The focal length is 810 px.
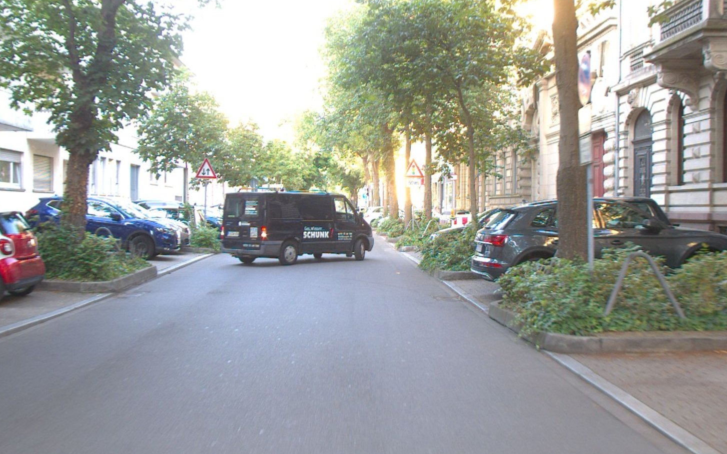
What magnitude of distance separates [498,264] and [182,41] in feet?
27.5

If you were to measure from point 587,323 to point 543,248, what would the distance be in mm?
4342

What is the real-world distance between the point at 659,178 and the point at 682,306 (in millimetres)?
13194

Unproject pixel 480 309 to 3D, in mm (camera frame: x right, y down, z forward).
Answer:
(1901, 1273, 13141)

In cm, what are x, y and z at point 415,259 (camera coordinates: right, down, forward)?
(161, 94, 2474)

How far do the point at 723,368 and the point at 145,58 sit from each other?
39.4 ft

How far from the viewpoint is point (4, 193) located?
1037 inches

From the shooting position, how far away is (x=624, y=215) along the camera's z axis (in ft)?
49.5

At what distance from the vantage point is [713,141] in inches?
757

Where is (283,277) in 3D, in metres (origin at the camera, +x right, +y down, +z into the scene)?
(-1.84, 1.11, 18.47)

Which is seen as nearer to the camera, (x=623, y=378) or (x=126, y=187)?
(x=623, y=378)

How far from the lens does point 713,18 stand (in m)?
17.1

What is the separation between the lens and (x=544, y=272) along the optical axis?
1097cm

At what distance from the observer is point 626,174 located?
2493 centimetres

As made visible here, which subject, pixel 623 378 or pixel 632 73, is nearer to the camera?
pixel 623 378

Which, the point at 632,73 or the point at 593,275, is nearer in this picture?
the point at 593,275

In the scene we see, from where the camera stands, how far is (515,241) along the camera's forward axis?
44.4 ft

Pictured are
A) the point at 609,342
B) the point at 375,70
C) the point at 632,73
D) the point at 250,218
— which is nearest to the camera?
the point at 609,342

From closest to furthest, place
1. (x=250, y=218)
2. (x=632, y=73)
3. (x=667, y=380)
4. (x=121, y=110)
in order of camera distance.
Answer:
(x=667, y=380), (x=121, y=110), (x=250, y=218), (x=632, y=73)

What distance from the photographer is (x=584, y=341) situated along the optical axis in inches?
347

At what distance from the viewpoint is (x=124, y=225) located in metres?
22.5

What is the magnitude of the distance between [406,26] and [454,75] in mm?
1639

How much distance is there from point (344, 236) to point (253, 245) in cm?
312
